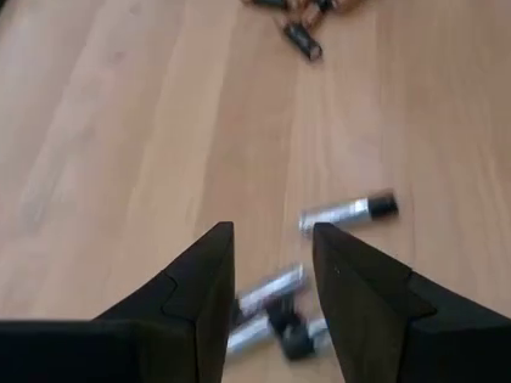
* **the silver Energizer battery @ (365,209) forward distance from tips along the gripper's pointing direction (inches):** 2.2
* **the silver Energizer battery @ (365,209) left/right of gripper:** right
